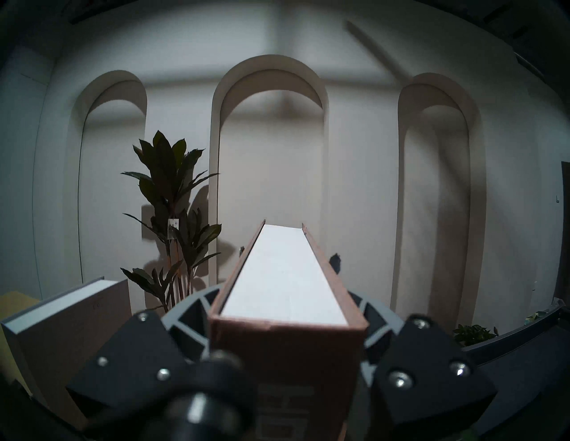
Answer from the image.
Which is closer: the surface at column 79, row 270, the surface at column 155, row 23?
the surface at column 155, row 23
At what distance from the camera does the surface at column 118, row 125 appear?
1.58 metres
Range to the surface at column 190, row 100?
1.40 metres
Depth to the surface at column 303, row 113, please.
1.59 metres
